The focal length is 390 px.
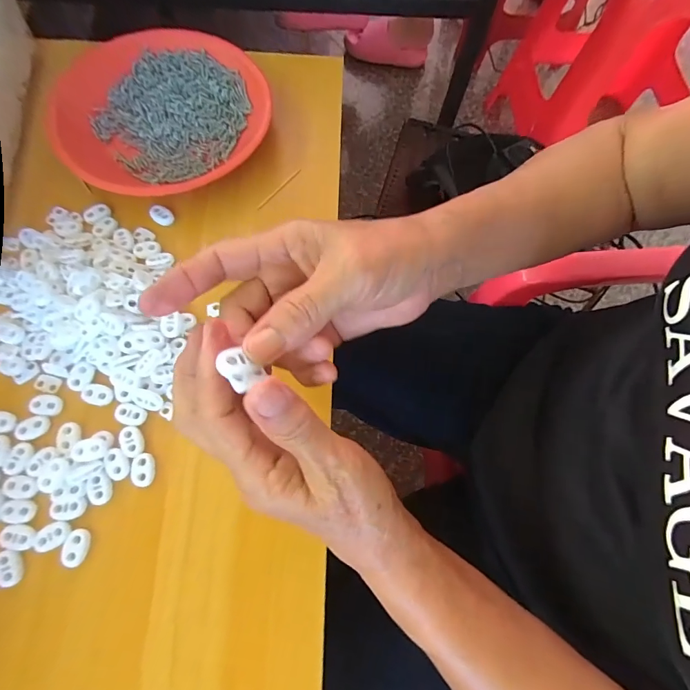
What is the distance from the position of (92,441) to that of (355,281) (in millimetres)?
226

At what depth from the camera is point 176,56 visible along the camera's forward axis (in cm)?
39.4

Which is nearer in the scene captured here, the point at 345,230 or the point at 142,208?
the point at 345,230

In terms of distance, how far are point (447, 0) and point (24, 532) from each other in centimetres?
76.3

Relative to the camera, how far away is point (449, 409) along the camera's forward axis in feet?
1.384

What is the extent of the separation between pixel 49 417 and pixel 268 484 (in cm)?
20.7

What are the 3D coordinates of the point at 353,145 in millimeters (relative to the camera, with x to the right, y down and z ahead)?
(23, -537, 1058)

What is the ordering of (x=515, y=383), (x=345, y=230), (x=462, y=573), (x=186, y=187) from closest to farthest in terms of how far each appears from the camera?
(x=345, y=230) < (x=462, y=573) < (x=186, y=187) < (x=515, y=383)

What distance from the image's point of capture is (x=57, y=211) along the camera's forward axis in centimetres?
34.5

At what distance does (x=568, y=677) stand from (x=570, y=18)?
149.2 centimetres

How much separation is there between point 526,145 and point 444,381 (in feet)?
1.397

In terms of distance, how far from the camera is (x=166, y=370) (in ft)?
0.982

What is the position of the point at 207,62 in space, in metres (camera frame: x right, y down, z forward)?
(-0.138, -0.284, 0.395)

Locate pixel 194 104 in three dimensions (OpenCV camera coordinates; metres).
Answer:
(-0.147, -0.234, 0.384)

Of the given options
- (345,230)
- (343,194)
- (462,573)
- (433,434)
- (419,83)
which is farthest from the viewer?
(419,83)

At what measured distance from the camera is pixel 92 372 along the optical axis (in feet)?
0.977

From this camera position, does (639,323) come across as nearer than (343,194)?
Yes

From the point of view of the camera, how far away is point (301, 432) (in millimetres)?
179

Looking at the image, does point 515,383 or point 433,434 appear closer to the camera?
point 515,383

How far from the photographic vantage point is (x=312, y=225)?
0.205 meters

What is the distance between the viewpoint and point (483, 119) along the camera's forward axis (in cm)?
110.2

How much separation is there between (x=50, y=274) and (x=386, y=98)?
1094 mm

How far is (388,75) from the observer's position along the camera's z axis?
45.75 inches
